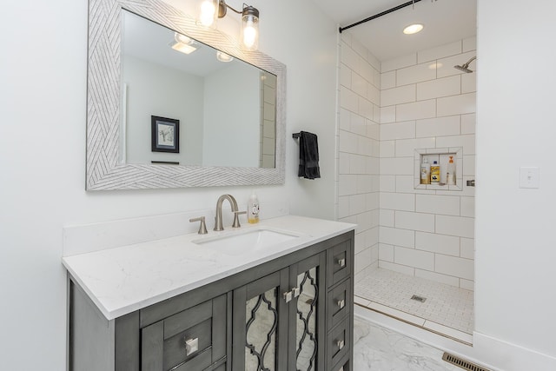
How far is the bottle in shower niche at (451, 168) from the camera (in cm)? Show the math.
Opposite edges: (450, 155), (450, 185)
Physical size: about 29.6 cm
Apparent size = 185 - 155 = 30 px
Focal length: about 270 px
Depth = focal length * physical size / apparent size = 270 * 29.6 / 30 = 266.4 cm
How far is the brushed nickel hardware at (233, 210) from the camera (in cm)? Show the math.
Opposite edges: (222, 194), (222, 230)
Physical size: about 17.6 cm
Apparent size = 230 - 194 = 36 px
Depth = focal length * physical size / apparent size = 270 * 17.6 / 36 = 132.0 cm
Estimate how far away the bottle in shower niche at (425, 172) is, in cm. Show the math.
Opposite edges: (425, 156), (425, 184)
Physical size: about 30.0 cm
Apparent size = 184 - 156 = 28 px
Depth = focal length * physical size / apparent size = 270 * 30.0 / 28 = 289.3 cm
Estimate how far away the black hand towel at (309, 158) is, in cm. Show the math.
Opposite edges: (309, 132), (309, 179)
Physical size: about 32.0 cm
Apparent size = 179 - 132 = 47 px
Depth = focal length * physical size / apparent size = 270 * 32.0 / 47 = 183.8 cm
